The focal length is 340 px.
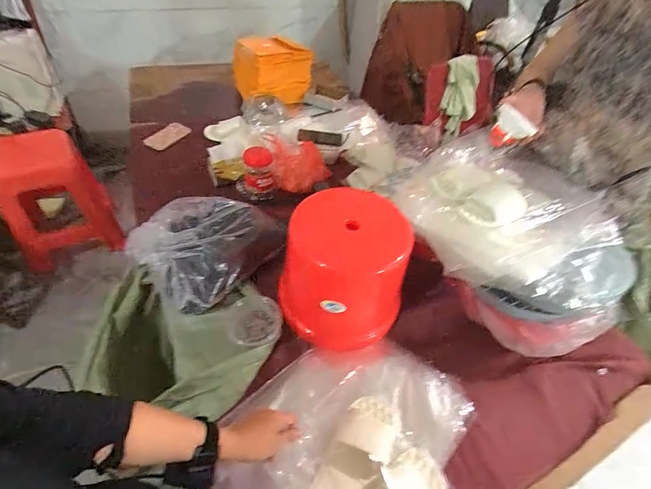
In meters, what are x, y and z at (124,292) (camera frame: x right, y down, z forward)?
(-0.486, 0.117, 0.831)

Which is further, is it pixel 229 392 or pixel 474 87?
pixel 474 87

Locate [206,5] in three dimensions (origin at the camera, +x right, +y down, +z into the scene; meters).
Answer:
(-0.573, -1.145, 1.646)

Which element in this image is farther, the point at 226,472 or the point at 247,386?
the point at 247,386

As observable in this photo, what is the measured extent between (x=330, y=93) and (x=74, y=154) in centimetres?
109.4

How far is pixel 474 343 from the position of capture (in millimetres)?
781

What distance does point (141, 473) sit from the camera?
1.518 feet

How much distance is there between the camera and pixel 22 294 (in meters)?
1.293

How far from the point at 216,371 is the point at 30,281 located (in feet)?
3.651

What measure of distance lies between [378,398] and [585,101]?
833 millimetres

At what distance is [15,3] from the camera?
1.352m

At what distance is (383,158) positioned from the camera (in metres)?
1.216

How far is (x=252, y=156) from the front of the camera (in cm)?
98.9

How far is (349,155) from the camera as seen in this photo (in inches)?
46.54

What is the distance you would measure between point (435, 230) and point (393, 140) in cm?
58.2

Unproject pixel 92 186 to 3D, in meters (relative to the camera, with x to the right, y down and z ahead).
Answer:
(-0.974, -0.244, 1.436)

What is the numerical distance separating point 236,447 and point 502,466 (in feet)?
1.592

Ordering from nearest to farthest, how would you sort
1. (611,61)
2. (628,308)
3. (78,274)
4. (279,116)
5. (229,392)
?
(229,392) → (611,61) → (628,308) → (279,116) → (78,274)

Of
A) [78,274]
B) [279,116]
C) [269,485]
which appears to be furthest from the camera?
[78,274]

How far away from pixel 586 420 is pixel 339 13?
8.259ft

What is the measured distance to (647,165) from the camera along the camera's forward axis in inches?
32.10

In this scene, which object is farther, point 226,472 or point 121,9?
point 121,9

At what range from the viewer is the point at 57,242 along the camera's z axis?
1431mm
